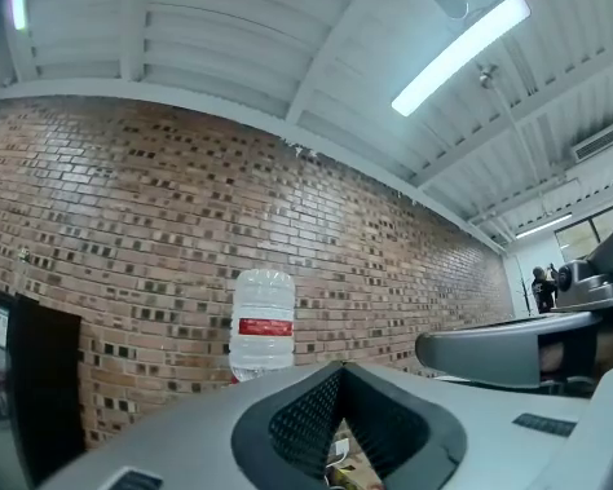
<question>What distance separates the bottle from the camera in metres?</question>
<answer>~0.66 m</answer>
<question>Let me know the depth of pixel 237,157. Measure in metres.</question>
<answer>~1.25 m</answer>
